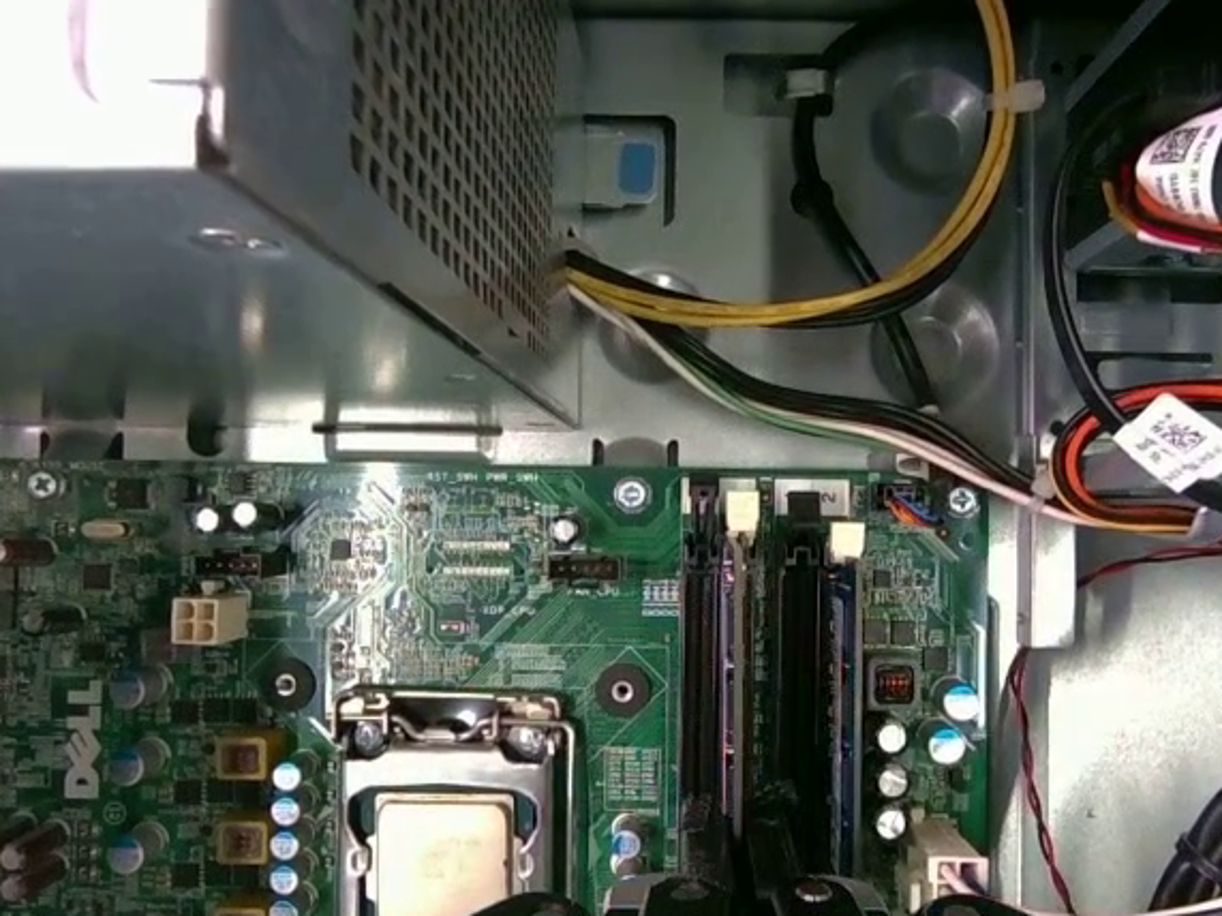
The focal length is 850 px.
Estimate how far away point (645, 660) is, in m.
0.187
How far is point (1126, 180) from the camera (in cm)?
14.4
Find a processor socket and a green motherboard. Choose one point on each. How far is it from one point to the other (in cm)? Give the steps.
Processor socket: at (444, 850), depth ≈ 18.1 cm
Green motherboard: at (217, 626), depth ≈ 17.7 cm
Gap in the image plane ≈ 6.7 cm
Depth gap = 18.1 - 17.7 = 0.4 cm
Total distance = √(gap in the image plane² + depth gap²) = √(6.7² + 0.4²) = 6.7 cm
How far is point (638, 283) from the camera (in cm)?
17.3
